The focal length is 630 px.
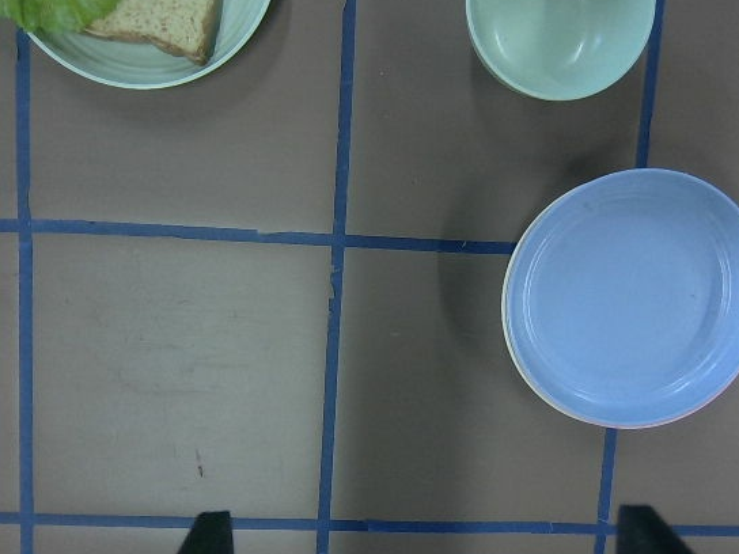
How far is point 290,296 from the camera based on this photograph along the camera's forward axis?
0.511 metres

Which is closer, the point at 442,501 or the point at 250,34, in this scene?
the point at 250,34

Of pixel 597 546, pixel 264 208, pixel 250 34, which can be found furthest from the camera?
pixel 597 546

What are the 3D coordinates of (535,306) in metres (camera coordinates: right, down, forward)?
(0.134, 0.024, 0.508)

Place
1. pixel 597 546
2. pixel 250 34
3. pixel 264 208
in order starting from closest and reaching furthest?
pixel 250 34 < pixel 264 208 < pixel 597 546

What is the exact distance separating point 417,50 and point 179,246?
0.796 feet

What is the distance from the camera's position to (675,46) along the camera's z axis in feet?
1.678

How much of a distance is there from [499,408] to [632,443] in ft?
0.403

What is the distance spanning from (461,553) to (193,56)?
0.459 meters

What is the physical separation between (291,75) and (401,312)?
0.679 ft

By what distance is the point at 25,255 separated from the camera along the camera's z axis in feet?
1.626

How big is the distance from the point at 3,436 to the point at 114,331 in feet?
0.414

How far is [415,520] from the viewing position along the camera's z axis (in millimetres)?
535

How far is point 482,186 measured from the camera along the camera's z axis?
51.2 centimetres

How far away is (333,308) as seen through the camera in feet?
1.687

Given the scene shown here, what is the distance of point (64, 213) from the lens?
1.622ft

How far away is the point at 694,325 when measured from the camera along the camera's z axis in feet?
1.699

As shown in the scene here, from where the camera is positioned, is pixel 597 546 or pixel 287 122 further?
pixel 597 546

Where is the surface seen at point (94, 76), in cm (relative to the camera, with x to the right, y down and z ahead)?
(-20.1, -14.6, 46.5)

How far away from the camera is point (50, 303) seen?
500 mm

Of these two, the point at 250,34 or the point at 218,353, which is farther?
the point at 218,353

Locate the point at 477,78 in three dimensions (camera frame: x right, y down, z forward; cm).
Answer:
(8.6, -15.8, 50.4)

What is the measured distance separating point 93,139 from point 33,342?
6.64 inches
